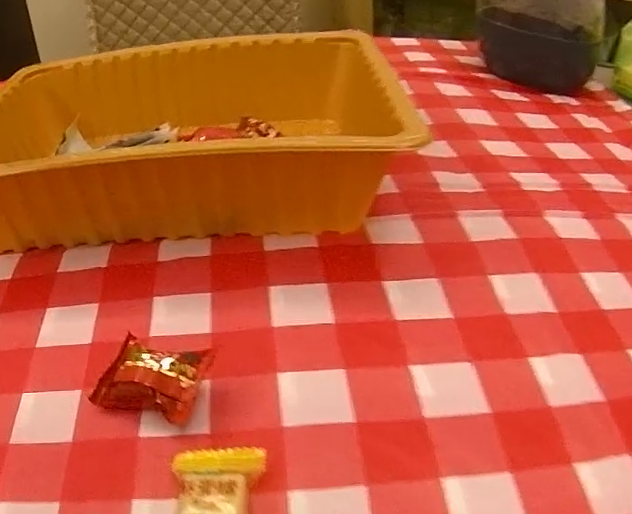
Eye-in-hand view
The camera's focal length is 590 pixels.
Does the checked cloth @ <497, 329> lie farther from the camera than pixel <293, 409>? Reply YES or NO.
YES

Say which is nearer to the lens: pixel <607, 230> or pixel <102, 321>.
pixel <102, 321>

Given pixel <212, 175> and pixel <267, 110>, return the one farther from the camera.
pixel <267, 110>

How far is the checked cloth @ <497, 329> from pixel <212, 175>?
150 millimetres

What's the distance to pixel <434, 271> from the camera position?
297 millimetres

